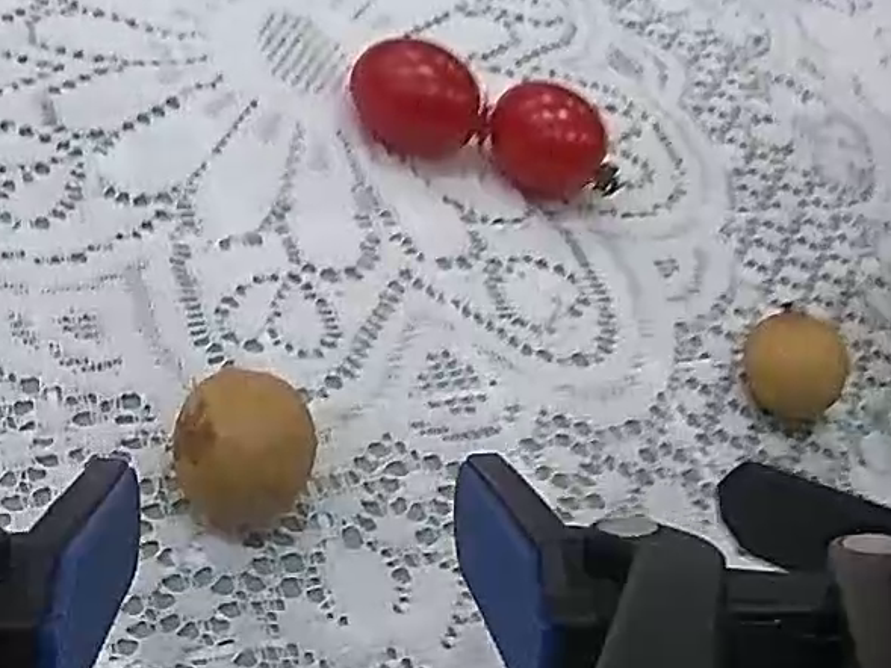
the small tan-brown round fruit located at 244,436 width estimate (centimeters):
2.5
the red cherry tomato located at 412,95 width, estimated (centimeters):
3.2
